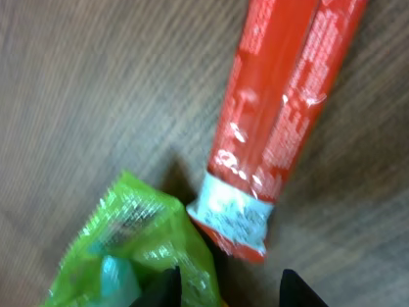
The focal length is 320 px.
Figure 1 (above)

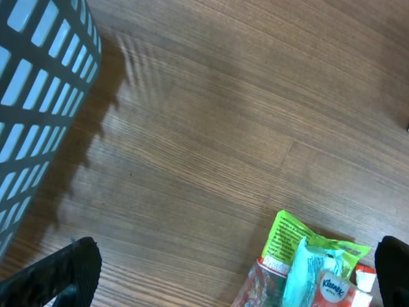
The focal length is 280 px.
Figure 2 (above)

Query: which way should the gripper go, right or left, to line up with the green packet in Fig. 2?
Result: right
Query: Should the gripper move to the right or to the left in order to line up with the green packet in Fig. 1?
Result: left
